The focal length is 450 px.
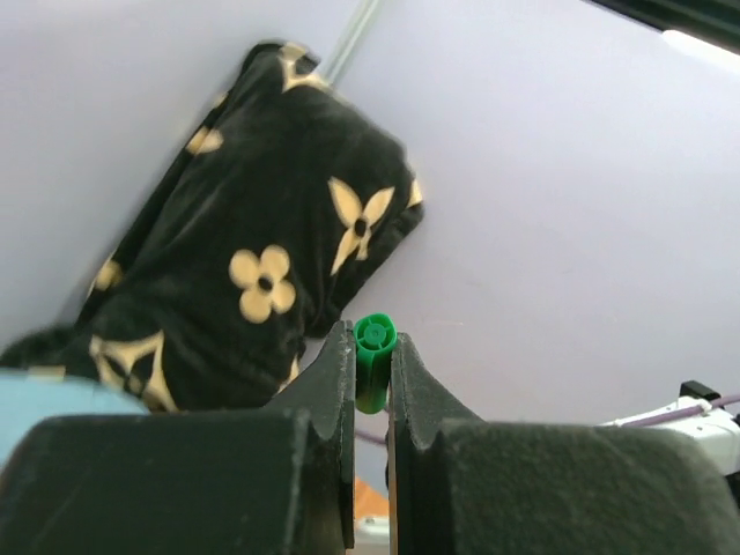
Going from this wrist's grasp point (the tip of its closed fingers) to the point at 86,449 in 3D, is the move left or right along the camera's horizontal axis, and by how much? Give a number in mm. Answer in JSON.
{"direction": "left", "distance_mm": 20}

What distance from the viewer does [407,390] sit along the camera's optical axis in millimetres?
92

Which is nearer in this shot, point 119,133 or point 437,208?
point 119,133

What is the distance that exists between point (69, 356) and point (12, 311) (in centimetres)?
8.9

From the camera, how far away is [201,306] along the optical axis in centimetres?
62.9

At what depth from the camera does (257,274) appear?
650 mm

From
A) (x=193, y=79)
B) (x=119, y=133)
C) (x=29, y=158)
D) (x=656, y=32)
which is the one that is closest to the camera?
(x=29, y=158)

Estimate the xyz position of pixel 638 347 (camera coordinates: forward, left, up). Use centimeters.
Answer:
(74.3, -43.4, -10.9)

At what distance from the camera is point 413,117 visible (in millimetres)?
849

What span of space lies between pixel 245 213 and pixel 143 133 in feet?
0.568

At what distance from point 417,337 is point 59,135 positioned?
24.29 inches

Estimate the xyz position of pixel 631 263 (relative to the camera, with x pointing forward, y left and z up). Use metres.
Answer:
(0.745, -0.423, 0.031)

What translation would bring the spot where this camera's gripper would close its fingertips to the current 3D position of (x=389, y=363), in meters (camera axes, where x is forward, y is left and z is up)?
(-0.026, -0.004, -0.004)

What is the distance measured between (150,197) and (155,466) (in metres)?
0.737

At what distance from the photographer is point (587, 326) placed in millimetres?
764

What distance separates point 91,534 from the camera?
29mm

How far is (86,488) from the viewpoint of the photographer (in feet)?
0.101

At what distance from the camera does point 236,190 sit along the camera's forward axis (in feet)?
2.098

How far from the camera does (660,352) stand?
73.3 cm

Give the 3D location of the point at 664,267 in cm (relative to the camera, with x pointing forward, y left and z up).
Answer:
(73.2, -47.0, 2.3)

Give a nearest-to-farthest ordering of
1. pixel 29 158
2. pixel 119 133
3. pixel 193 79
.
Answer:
pixel 29 158, pixel 119 133, pixel 193 79

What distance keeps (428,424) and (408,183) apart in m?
0.746

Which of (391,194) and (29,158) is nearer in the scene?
(29,158)

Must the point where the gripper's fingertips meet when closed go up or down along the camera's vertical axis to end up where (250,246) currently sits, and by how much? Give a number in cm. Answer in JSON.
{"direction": "up", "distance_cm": 6.8}

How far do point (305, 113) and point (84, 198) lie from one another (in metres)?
0.318

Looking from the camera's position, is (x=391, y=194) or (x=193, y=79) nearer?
(x=193, y=79)

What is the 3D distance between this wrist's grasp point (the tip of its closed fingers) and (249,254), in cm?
53.2
